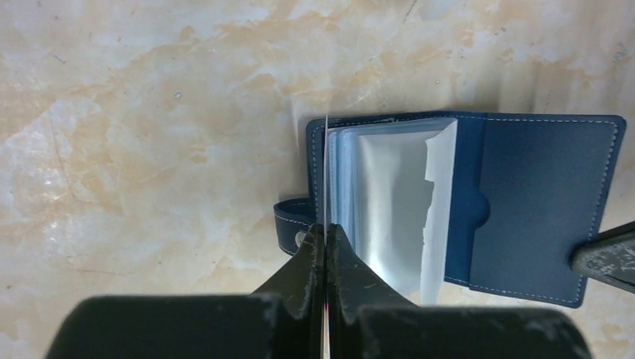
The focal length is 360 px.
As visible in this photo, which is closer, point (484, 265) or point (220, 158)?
point (220, 158)

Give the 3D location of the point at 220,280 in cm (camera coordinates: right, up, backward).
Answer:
(-5.1, -5.3, -18.9)

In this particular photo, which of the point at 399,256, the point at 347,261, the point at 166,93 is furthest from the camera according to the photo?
the point at 399,256

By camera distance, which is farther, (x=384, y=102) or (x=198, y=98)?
(x=384, y=102)

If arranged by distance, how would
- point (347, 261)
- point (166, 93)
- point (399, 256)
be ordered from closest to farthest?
1. point (347, 261)
2. point (166, 93)
3. point (399, 256)

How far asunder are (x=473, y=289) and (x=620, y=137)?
10.6 cm

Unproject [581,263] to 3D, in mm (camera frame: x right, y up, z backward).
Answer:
(134, -43, -176)

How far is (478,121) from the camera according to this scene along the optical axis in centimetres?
17.8

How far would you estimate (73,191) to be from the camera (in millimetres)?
159

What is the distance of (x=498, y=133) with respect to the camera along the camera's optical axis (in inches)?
6.89

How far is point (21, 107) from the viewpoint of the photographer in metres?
0.145

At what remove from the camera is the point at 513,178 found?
17.8cm

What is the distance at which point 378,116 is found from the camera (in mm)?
187

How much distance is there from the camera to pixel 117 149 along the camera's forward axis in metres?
0.159

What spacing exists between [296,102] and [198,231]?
7.9 cm

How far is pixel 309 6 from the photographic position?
0.163m

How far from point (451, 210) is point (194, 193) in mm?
134

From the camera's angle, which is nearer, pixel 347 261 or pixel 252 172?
pixel 347 261

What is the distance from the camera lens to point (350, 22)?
0.170m

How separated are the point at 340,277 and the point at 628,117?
0.258 m

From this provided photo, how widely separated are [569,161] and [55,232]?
9.41 inches

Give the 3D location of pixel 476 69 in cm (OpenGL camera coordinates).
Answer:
(8.6, 6.0, -19.4)

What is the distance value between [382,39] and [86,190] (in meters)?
0.154
